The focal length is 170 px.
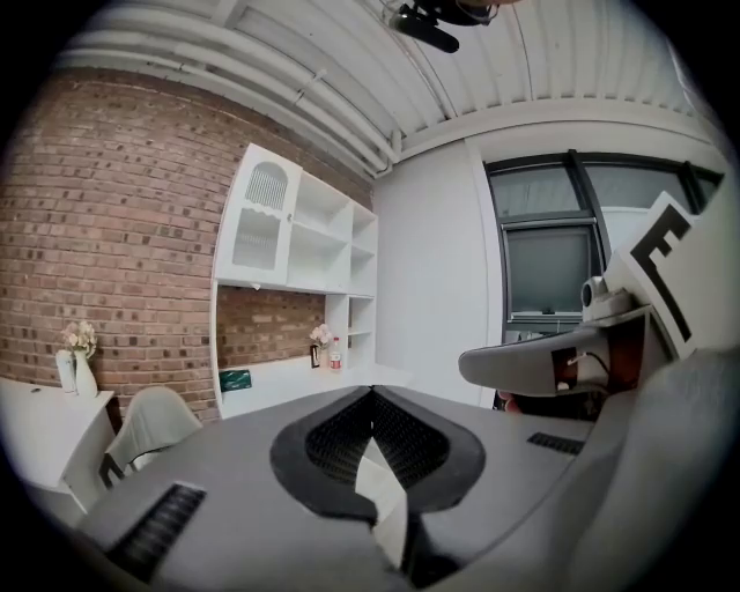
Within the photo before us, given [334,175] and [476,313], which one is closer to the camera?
[476,313]

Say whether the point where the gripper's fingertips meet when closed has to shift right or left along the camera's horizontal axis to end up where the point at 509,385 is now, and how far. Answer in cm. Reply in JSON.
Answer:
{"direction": "right", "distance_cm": 7.7}

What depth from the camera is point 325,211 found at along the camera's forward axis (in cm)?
120.2

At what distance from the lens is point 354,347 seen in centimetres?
137.8

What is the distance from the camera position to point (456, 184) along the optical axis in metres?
1.25

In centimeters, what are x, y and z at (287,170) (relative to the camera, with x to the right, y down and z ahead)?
(-42.6, -63.8, 71.9)

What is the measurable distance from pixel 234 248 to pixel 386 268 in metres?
1.26

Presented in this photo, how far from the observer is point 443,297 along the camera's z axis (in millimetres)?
1289

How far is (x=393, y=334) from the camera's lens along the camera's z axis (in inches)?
60.15

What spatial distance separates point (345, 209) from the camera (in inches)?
44.88

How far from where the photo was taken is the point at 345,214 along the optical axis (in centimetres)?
113.4

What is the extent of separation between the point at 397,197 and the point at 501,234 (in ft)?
3.40

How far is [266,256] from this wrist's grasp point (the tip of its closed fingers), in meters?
0.77

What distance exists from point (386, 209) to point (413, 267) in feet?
2.31

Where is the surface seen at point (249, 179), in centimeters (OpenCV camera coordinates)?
(-53.4, -51.0, 58.4)

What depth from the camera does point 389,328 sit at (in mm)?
1563

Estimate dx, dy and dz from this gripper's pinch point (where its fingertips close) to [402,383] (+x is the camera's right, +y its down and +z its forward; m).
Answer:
(0.169, 0.438, 0.802)

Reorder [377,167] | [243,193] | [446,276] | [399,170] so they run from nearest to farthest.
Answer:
[243,193], [446,276], [377,167], [399,170]

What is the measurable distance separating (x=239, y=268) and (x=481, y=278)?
1.42 m

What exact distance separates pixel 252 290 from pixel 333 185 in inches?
43.85

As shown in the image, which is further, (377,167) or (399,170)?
(399,170)

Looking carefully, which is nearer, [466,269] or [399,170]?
[466,269]

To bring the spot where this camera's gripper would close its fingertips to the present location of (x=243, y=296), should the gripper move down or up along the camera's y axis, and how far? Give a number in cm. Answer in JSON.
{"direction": "up", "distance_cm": 5.1}

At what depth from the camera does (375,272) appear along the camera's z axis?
130.8cm

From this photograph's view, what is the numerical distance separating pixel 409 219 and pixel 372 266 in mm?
621

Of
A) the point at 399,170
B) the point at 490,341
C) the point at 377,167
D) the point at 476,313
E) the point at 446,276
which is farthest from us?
the point at 399,170

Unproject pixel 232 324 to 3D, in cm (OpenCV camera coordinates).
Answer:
(-75.9, 15.5, 80.2)
